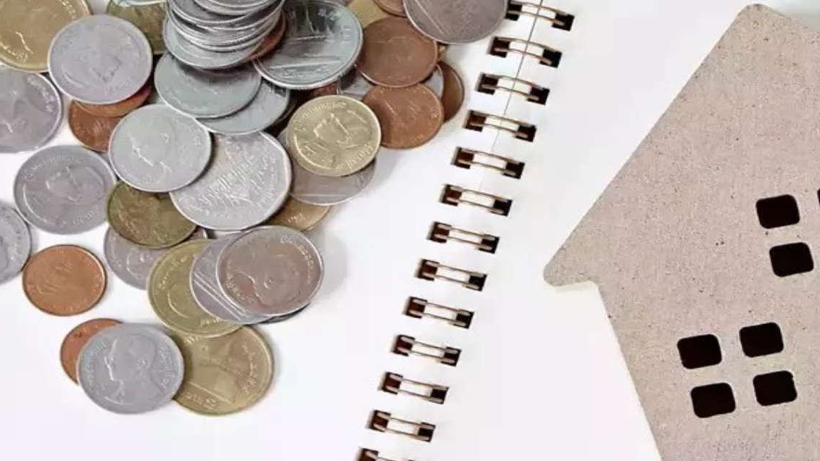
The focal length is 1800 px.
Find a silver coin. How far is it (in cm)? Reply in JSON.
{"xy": [238, 184], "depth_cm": 39.7}
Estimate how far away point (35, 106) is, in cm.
40.4
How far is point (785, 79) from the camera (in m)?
0.38
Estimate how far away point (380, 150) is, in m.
0.40
